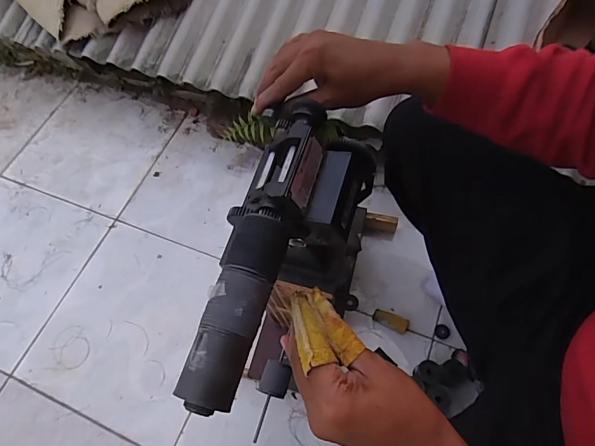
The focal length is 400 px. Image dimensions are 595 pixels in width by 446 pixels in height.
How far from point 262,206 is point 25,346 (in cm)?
82.3

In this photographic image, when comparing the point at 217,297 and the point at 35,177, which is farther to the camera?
the point at 35,177

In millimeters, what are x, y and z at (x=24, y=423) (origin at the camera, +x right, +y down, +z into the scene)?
(-544, 402, 790)

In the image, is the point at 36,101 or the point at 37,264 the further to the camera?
the point at 36,101

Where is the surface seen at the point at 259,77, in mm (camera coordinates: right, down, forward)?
(-89, -344, 936)

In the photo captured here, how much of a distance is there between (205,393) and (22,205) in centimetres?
102.9

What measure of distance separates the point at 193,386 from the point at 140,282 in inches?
28.01

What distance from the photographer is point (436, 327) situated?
2.694 ft

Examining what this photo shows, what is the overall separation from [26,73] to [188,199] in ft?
2.449

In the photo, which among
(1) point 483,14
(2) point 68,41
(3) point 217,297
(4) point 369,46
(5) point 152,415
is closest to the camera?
(3) point 217,297

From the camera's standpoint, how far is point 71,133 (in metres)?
1.132

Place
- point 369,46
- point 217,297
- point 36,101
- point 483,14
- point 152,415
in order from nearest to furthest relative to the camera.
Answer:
point 217,297, point 369,46, point 152,415, point 483,14, point 36,101

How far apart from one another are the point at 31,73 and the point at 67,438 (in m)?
1.082

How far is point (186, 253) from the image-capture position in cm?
93.9

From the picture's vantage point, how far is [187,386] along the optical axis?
0.271 meters

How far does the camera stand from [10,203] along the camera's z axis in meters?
1.046

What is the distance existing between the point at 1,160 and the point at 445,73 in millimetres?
1211

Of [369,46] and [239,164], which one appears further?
[239,164]

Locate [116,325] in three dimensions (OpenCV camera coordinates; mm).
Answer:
(-400, 225, 872)

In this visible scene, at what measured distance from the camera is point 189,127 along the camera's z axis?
3.680 ft

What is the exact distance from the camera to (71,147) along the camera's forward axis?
1103 mm

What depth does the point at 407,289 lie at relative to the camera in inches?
33.89

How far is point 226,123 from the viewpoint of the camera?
3.398ft
